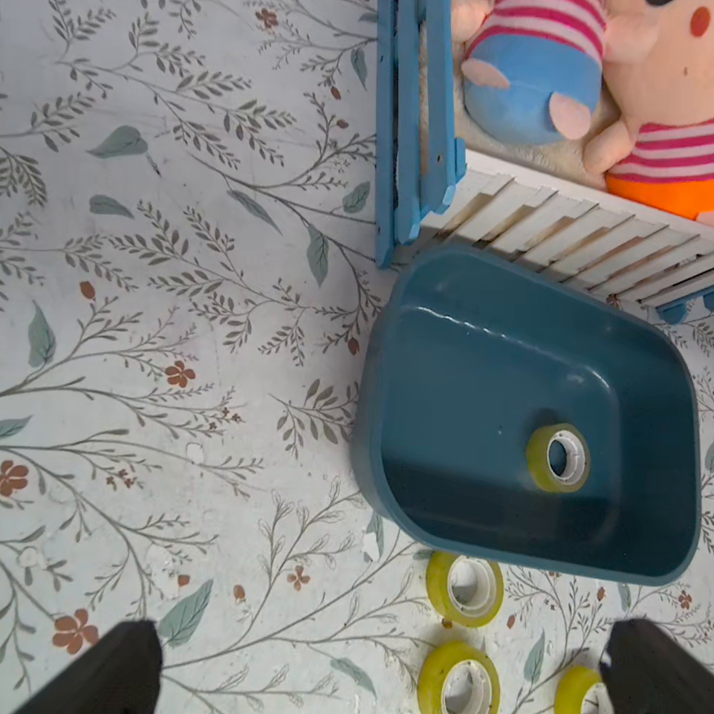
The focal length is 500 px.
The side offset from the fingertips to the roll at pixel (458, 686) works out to 3.8 centimeters to the right.
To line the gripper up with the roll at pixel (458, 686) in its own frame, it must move 22.1 centimeters down.
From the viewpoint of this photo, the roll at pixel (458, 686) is 31.2 centimeters away.
